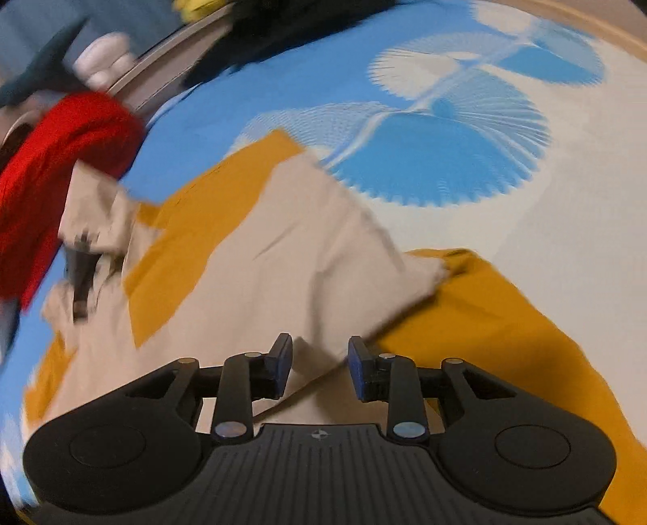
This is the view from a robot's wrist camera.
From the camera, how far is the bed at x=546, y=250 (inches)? 6.7 inches
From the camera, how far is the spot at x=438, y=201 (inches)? 8.8 inches
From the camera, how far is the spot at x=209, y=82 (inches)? 24.3 inches
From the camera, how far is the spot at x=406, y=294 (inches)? 6.7 inches
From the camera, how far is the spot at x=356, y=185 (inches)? 10.4 inches
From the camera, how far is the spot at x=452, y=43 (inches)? 13.4 inches
